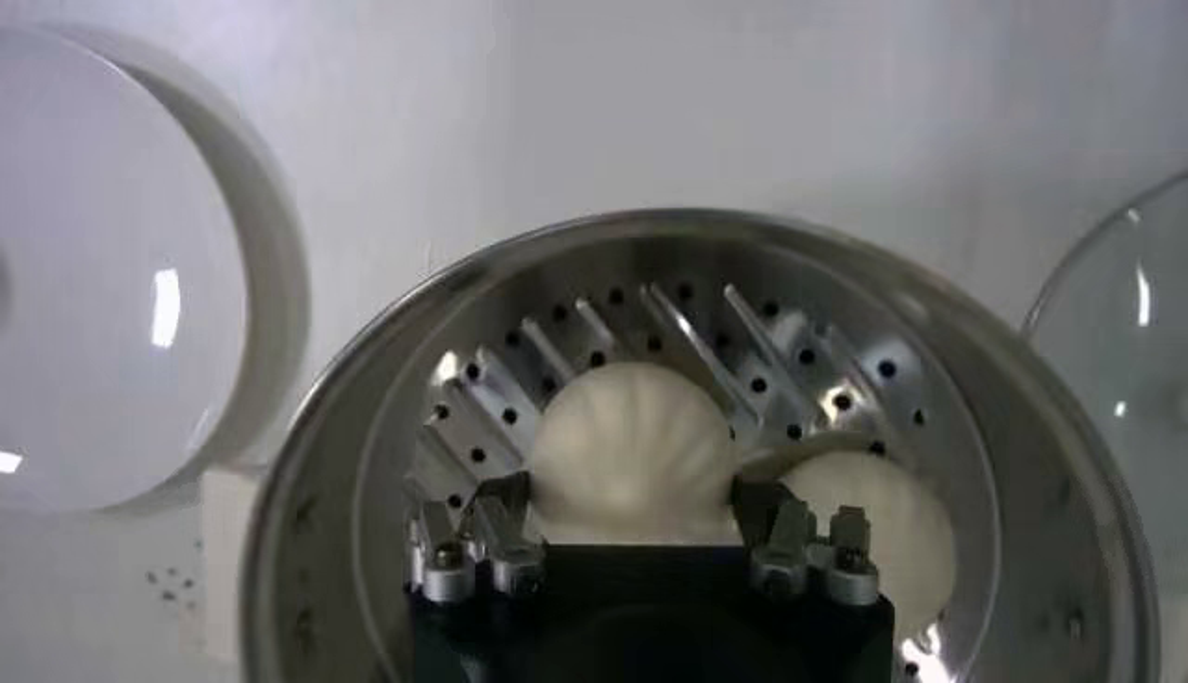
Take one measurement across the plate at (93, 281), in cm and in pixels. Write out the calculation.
Real size: about 28.9 cm
Opposite edges: (124, 73), (124, 500)
Apparent size = 500 - 73 = 427 px
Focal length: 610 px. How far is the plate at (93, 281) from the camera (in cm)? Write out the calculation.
Distance = focal length * real size / apparent size = 610 * 28.9 / 427 = 41.3 cm
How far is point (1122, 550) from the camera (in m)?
0.18
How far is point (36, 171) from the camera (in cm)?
40.3
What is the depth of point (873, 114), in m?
0.37
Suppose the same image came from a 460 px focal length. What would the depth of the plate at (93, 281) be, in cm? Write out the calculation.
Distance = focal length * real size / apparent size = 460 * 28.9 / 427 = 31.1 cm
